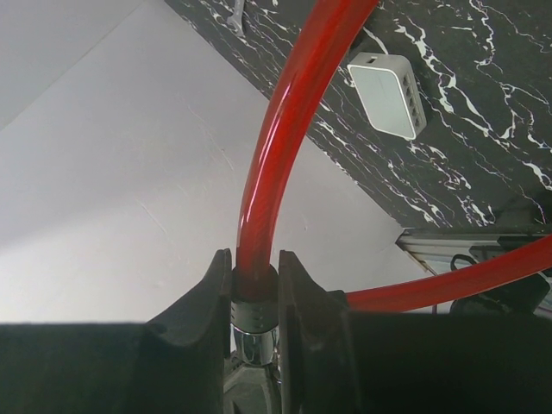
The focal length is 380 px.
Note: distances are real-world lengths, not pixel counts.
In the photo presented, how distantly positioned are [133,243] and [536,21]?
690mm

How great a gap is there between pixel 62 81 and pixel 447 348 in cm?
86.5

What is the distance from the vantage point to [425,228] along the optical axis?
0.685 meters

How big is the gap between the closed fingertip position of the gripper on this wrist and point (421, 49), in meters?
0.317

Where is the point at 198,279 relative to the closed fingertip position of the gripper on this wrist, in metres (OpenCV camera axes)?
(-0.144, 0.127, 0.603)

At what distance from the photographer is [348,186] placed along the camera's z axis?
821 mm

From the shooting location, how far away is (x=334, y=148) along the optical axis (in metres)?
0.695

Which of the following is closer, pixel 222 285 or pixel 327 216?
pixel 222 285

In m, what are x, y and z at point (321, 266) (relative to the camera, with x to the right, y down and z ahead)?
(0.096, 0.128, 0.799)

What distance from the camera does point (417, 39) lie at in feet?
1.178

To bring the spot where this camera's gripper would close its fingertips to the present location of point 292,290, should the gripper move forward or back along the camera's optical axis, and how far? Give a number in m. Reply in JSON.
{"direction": "back", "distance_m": 0.049}

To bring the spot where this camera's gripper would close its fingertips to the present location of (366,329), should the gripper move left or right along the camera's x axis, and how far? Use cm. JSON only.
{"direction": "right", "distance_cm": 2.0}

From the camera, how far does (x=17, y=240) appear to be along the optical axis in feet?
2.280

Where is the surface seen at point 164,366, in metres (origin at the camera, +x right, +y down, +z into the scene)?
(-0.013, 0.019, 0.043)

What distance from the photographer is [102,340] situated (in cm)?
3.3

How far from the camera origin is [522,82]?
0.317m

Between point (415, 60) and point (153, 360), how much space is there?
1.345ft

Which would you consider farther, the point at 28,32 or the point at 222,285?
the point at 28,32

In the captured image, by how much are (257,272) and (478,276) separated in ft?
0.350

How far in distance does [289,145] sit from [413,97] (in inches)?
13.73

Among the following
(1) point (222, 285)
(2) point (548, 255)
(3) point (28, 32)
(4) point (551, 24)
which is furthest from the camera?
(3) point (28, 32)

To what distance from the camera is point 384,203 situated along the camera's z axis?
732mm

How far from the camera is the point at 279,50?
55.7 cm

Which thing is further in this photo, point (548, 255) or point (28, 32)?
point (28, 32)

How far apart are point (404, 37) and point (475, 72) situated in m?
0.075

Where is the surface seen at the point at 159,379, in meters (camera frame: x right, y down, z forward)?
(-0.013, 0.019, 0.041)

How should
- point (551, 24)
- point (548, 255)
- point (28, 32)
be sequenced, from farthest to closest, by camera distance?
point (28, 32) > point (551, 24) > point (548, 255)
